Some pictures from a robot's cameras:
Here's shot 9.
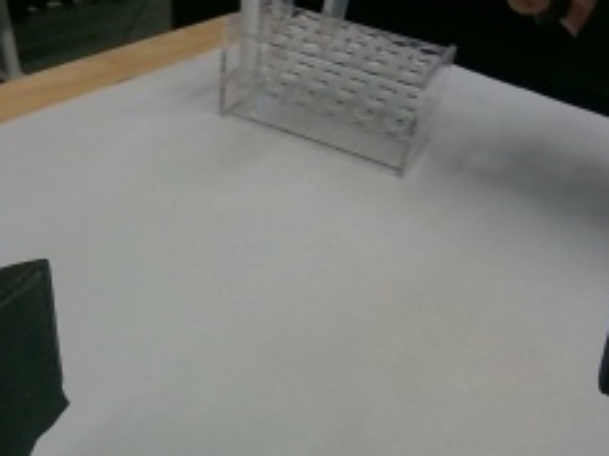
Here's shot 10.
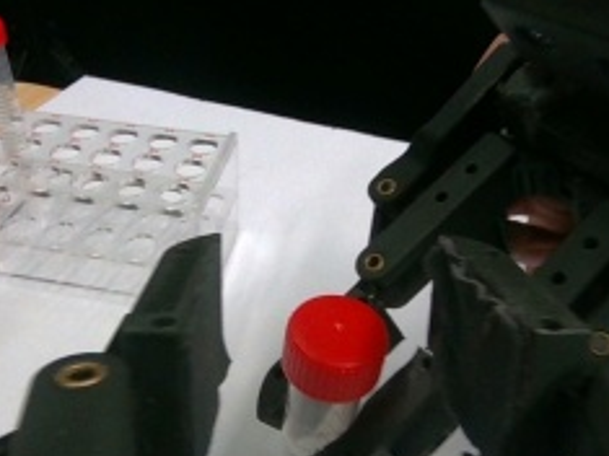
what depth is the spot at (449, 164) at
6.3 inches
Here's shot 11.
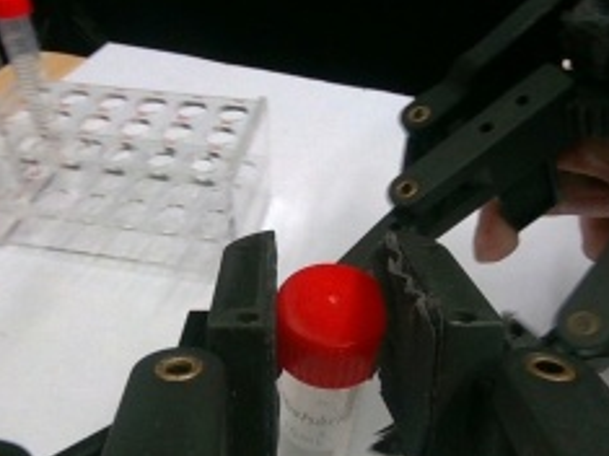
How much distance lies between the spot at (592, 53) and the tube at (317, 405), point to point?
4.2 inches
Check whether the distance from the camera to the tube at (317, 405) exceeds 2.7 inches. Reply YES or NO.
YES
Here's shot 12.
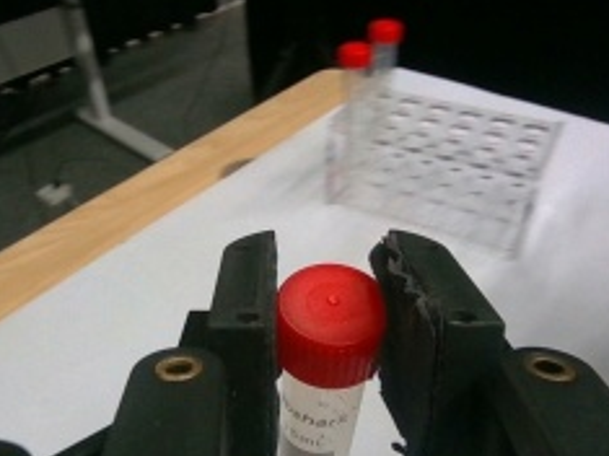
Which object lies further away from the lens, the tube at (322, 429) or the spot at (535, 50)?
The spot at (535, 50)
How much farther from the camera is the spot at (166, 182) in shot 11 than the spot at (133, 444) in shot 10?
8.7 inches
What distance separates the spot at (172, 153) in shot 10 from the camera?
12.4 inches
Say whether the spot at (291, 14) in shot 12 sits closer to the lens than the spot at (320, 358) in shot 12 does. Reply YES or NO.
NO
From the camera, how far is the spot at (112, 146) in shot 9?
15.7 inches
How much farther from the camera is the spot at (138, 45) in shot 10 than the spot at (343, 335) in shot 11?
44.0 inches
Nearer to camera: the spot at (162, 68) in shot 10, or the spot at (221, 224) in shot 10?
The spot at (221, 224) in shot 10
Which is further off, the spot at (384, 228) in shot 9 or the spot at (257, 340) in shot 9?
The spot at (384, 228) in shot 9
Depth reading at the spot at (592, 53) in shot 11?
5.5 inches
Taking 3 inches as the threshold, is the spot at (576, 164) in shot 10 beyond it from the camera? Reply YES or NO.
YES
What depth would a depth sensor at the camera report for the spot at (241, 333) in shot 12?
3.0 inches
